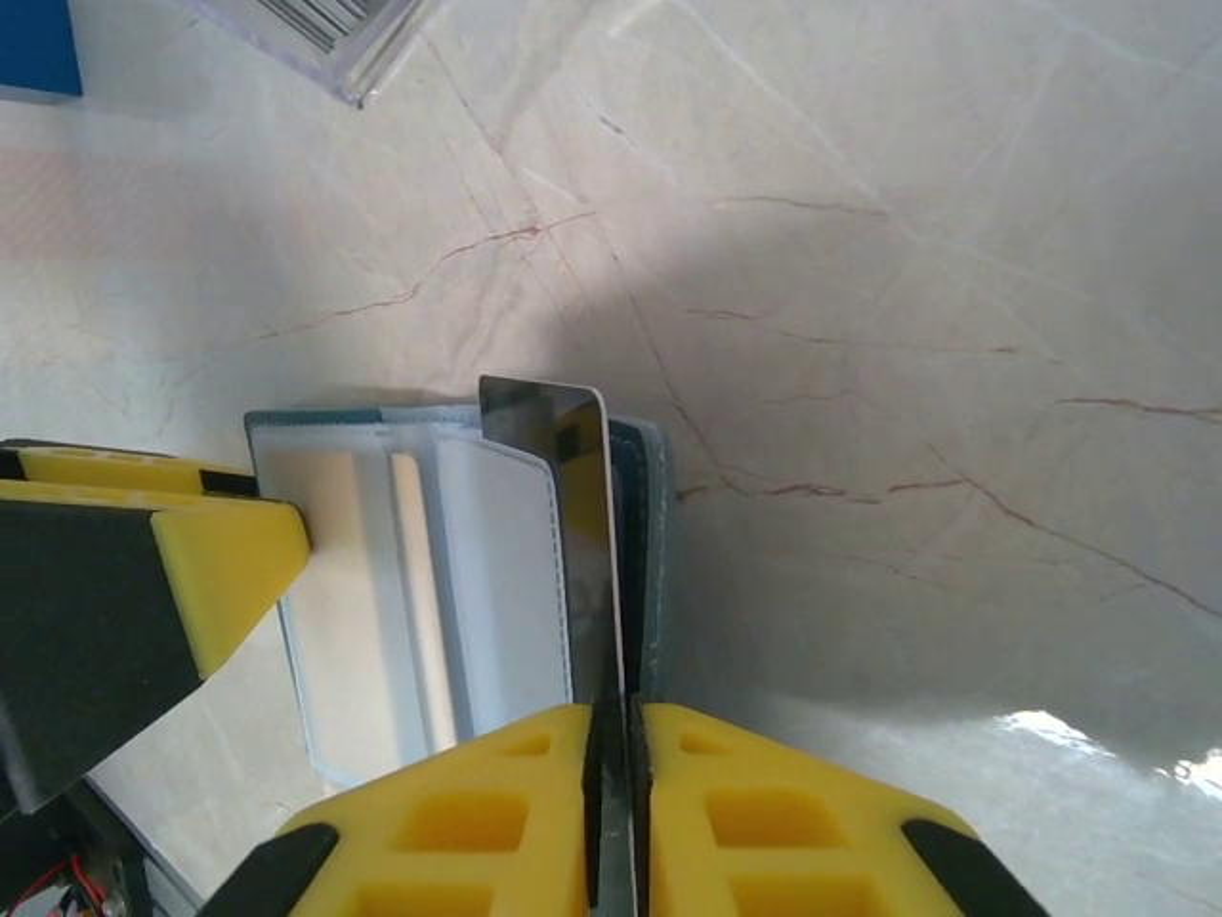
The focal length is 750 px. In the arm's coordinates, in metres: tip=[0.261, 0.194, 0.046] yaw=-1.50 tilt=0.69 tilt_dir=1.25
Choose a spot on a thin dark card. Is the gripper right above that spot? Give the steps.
Thin dark card: at (575, 430)
Going straight down, the gripper lands at: (754, 634)
Gap right in the picture ≈ -0.023 m
Gap up in the picture ≈ 0.034 m
Picture right, in the arm's axes = (cos(yaw), sin(yaw)) = (cos(-1.50), sin(-1.50)) = (0.071, -0.997)
Picture up, in the arm's axes = (-sin(yaw), cos(yaw)) = (0.997, 0.071)
Move = gap right × picture right + gap up × picture up = -0.023 × (0.071, -0.997) + 0.034 × (0.997, 0.071) = (0.032, 0.025) m
Target = tip + move = (0.261, 0.194) + (0.032, 0.025) = (0.293, 0.219) m
Length of the move = √(0.032² + 0.025²) = 0.041 m
Lined up (within 0.02 m)? 0.041 ≥ 0.02, so no
